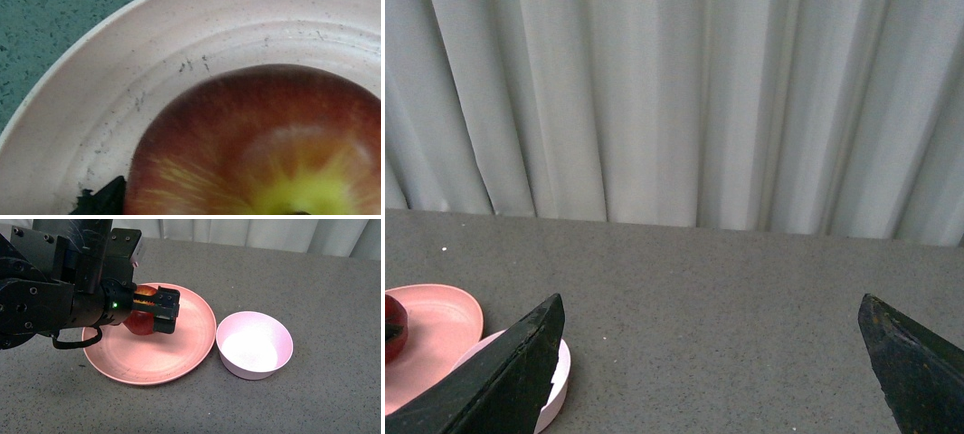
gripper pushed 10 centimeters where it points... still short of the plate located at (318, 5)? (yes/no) no
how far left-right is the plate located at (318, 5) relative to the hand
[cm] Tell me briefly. Just about 2.1 centimeters right.
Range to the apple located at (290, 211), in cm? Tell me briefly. 7.0 centimeters from the camera.
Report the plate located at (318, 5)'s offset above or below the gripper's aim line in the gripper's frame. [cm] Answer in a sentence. Jog 3.3 centimeters up.
